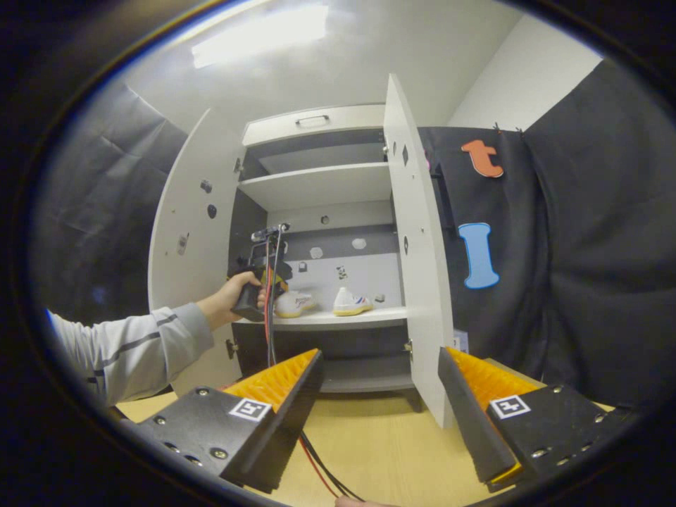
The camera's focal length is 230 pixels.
**Question:** Give the pixel coordinates of the shoe cabinet.
**Answer:** (322,190)

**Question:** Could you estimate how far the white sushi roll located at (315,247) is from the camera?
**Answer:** This image doesn't seem to have a white sushi roll in it.

**Question:** Estimate the camera's range to the spot at pixel (398,297).
**Answer:** 29.8 in

